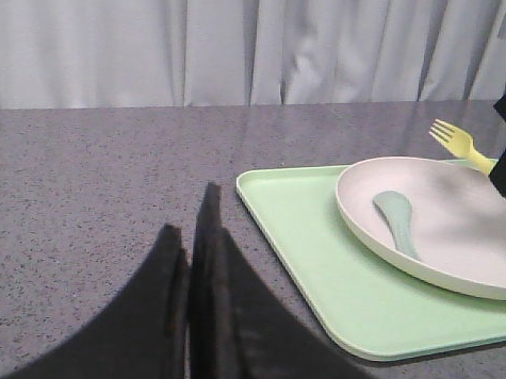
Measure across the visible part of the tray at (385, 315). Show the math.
Physical span ≈ 26.5 cm
Edges: (236, 182), (472, 346)
Apparent span = √((472 − 236)² + (346 − 182)²) = 287 px
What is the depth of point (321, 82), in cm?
85.3
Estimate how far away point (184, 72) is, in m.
0.790
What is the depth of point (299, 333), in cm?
7.7
